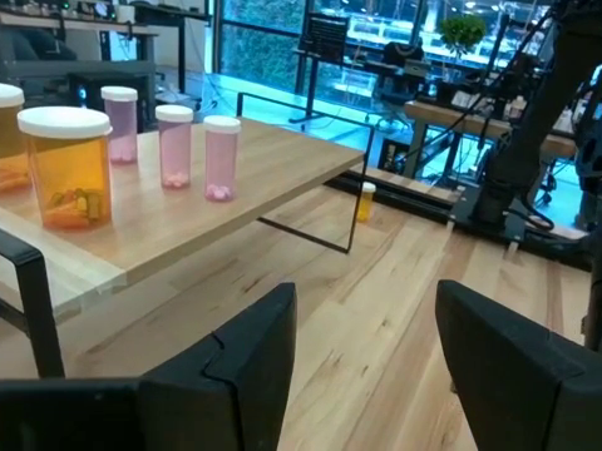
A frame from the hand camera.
measured fingertip distance to the small pink translucent pill bottle seen at (x=222, y=127):
22.4 cm
the white cap seen at (x=58, y=123) sideways distance from gripper:
left: 15.9 cm
axial distance tip to the white cap seen at (x=58, y=123):
13.0 cm
